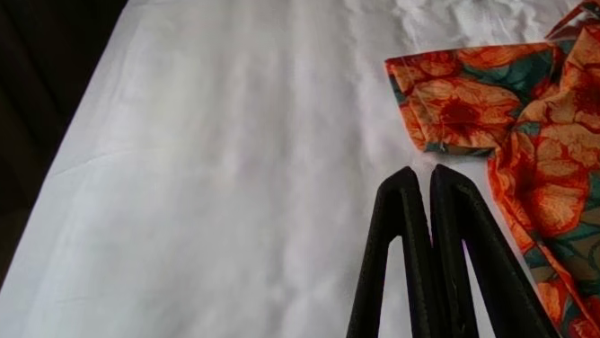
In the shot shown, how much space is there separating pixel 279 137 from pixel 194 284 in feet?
0.595

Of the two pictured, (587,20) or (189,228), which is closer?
(189,228)

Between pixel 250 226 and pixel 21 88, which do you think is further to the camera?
pixel 21 88

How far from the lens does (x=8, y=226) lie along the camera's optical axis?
130.2 centimetres

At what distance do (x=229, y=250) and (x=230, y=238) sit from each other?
11 millimetres

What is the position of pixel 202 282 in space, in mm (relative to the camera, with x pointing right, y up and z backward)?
(-65, -77, -399)

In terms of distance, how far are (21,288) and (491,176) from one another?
35.4 centimetres

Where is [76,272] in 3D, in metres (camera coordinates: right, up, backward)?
(-0.148, -0.071, -0.406)

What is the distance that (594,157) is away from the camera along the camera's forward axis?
475 millimetres

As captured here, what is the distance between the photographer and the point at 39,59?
1571 mm

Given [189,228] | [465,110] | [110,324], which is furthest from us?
[465,110]

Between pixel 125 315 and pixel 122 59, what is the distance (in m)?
0.340

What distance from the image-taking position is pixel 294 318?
37.4 centimetres

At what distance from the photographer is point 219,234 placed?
43.7 centimetres

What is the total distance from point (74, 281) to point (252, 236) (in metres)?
0.121

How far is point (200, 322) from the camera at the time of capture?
37.3cm

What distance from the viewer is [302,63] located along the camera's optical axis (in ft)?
2.095

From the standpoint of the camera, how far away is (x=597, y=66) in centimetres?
54.8

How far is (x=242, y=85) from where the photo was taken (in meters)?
0.604

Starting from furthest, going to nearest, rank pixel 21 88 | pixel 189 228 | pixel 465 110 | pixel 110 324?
pixel 21 88
pixel 465 110
pixel 189 228
pixel 110 324

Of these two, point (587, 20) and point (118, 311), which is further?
point (587, 20)

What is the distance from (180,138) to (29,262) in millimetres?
167

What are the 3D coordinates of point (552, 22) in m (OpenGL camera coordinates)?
(0.282, 0.164, -0.638)
